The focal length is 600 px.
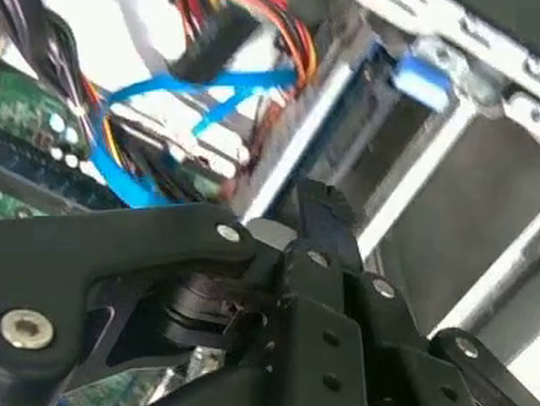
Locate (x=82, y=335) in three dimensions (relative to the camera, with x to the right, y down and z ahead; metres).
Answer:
(-0.024, 0.017, 0.074)

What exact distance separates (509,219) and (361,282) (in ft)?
0.450

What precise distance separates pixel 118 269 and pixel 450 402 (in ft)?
0.179

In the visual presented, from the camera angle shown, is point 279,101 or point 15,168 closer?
point 279,101

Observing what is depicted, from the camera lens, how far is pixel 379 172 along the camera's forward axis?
202 mm

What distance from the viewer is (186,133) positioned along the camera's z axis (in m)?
0.290

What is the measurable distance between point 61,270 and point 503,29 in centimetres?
13.2

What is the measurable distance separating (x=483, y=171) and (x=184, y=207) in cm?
20.7

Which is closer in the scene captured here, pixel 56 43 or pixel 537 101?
pixel 537 101

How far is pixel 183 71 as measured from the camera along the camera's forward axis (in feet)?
0.519

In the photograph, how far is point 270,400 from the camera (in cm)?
7.7

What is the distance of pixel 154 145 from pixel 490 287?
0.175 metres

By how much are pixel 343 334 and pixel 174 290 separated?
3.1cm

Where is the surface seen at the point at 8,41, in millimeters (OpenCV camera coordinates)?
(-142, -87, 331)

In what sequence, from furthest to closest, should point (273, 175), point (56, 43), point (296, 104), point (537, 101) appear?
1. point (56, 43)
2. point (296, 104)
3. point (273, 175)
4. point (537, 101)

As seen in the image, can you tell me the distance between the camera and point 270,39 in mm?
312

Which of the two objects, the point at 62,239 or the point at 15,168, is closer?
the point at 62,239

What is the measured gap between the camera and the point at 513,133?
0.273 meters

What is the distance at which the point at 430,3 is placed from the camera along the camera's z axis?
0.163 metres

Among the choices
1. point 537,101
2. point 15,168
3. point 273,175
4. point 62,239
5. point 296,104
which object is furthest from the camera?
point 15,168

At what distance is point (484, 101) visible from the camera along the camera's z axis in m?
0.188

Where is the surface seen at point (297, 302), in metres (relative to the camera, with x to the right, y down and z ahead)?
(0.004, 0.016, 0.094)

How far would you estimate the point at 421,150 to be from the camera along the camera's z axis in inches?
7.75
